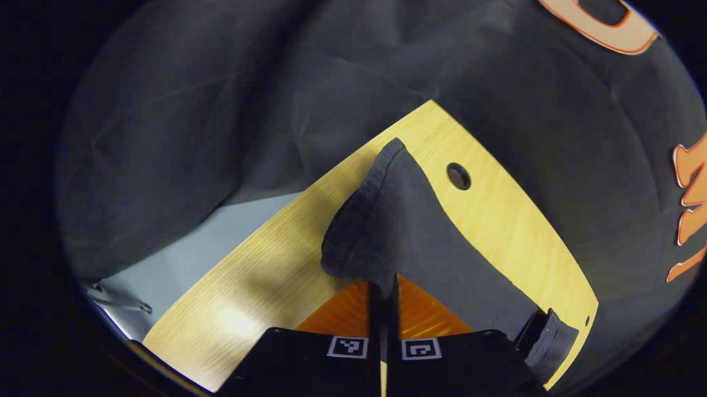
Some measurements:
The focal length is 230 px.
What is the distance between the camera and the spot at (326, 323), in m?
Maybe 0.083 m.
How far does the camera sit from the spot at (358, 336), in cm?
The spot at (358, 336) sits about 7.3 cm away.
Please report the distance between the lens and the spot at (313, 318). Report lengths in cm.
Depth: 8.7 cm.
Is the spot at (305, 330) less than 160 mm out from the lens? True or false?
true
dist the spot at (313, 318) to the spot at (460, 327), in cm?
Roughly 6.6 cm in a straight line.
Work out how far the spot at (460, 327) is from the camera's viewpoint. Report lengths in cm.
7.4 cm from the camera.
